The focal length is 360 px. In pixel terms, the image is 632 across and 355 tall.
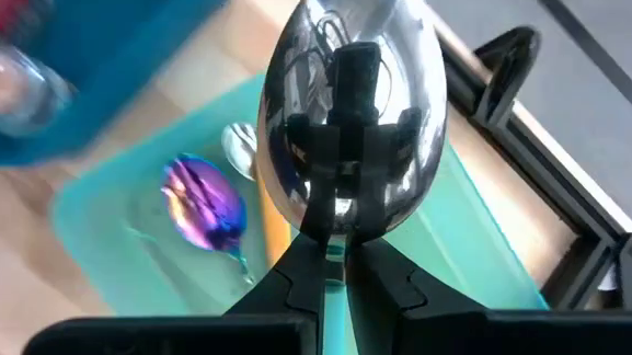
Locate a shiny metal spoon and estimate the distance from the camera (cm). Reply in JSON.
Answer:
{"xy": [352, 109], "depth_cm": 7.7}

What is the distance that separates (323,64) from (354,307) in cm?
5.8

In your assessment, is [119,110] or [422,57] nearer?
[422,57]

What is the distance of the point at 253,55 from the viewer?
0.246m

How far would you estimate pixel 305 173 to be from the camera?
0.082 metres

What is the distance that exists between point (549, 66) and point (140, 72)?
132.2 cm

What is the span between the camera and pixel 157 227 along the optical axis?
22.4cm

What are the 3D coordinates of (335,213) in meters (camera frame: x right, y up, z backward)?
(0.004, -0.008, -0.082)

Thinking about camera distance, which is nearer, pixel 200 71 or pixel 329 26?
pixel 329 26

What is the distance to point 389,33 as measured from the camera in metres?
0.079

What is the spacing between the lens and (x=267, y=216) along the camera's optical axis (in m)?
0.228

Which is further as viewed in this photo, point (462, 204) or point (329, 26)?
point (462, 204)

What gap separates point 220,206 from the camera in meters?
0.223

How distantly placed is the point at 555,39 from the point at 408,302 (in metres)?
1.471

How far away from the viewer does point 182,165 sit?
0.735 ft

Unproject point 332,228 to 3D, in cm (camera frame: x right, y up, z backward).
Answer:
(0.4, -1.2, -8.4)

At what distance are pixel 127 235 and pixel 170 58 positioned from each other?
11.8cm

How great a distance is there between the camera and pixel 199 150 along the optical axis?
231 mm
